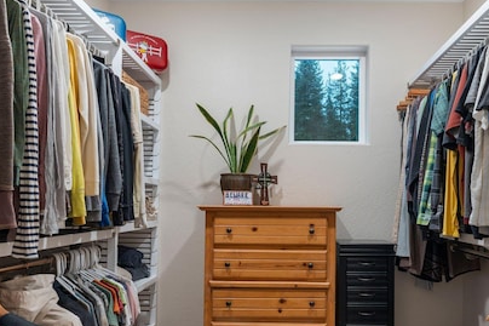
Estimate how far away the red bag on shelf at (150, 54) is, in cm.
331.1
